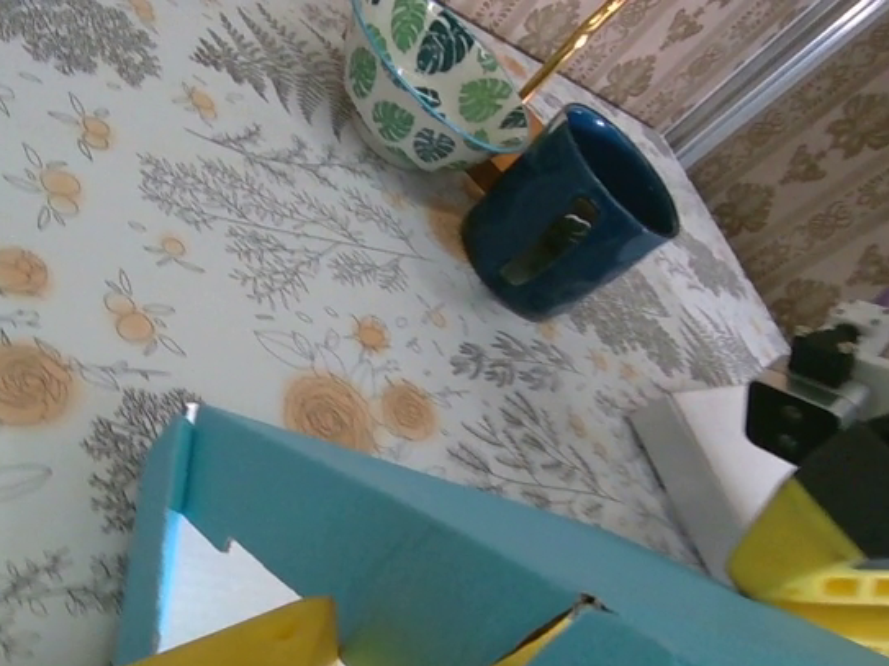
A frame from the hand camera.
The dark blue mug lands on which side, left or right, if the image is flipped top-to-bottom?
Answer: right
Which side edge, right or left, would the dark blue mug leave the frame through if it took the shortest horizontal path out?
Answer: right
